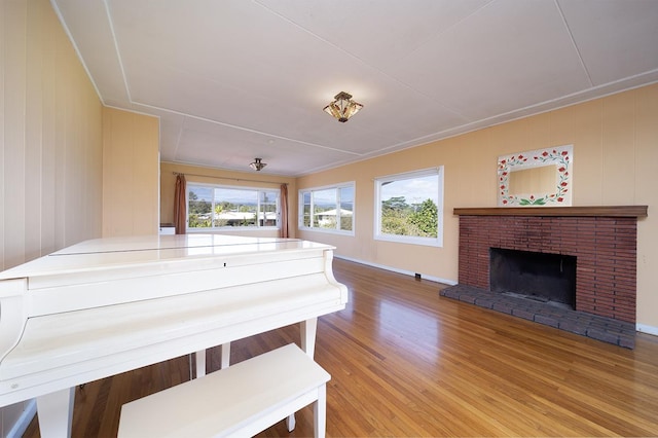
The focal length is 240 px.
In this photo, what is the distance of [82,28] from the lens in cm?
178

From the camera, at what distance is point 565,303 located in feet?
10.1

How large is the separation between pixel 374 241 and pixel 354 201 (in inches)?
47.7

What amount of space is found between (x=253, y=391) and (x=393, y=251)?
4.39 meters

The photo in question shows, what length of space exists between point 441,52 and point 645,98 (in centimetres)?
235

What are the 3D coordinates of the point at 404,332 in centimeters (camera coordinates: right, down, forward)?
(79, 119, 251)

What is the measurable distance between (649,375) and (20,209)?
4.35 m

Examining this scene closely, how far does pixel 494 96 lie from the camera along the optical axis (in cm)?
275

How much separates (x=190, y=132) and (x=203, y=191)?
10.5 feet

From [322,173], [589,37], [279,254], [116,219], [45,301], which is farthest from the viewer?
[322,173]

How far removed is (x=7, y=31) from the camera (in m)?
1.20

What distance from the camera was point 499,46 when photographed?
6.41 feet

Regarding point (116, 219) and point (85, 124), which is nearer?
point (85, 124)

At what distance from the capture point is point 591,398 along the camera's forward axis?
160 centimetres

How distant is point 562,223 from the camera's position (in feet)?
9.65

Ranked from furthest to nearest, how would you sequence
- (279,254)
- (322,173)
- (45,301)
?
(322,173)
(279,254)
(45,301)

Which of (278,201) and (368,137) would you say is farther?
(278,201)

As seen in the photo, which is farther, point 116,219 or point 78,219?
point 116,219

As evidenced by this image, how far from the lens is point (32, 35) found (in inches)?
54.9

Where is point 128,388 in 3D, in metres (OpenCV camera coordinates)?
(-1.42, 1.20, 1.70)

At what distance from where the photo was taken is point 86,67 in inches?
87.6

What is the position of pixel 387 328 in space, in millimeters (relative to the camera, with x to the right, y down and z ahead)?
(629, 1186, 2600)

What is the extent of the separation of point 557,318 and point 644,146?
1991 millimetres
